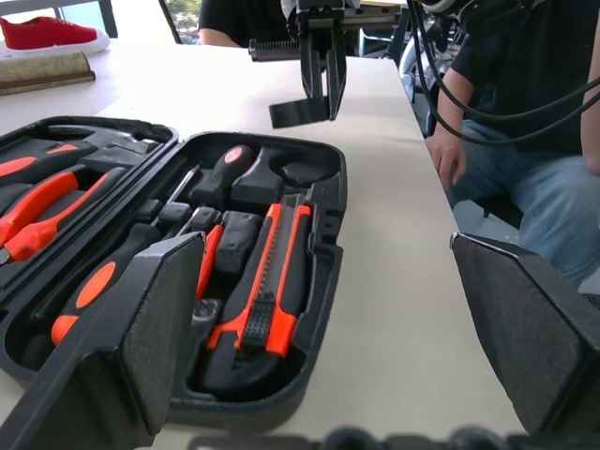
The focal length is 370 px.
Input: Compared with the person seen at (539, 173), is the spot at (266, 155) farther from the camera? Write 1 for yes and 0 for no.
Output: 0
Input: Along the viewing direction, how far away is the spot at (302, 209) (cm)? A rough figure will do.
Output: The camera sees the spot at (302, 209) at a depth of 25 cm.
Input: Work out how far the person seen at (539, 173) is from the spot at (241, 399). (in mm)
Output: From the person seen at (539, 173) to the spot at (241, 399) it is 899 mm.
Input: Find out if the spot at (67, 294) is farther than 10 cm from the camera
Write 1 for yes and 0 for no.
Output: 1
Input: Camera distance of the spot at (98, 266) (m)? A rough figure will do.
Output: The z-distance from the camera to the spot at (98, 266) is 0.20 m.
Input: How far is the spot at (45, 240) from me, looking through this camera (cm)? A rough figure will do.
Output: The estimated depth of the spot at (45, 240) from the camera is 21 cm.
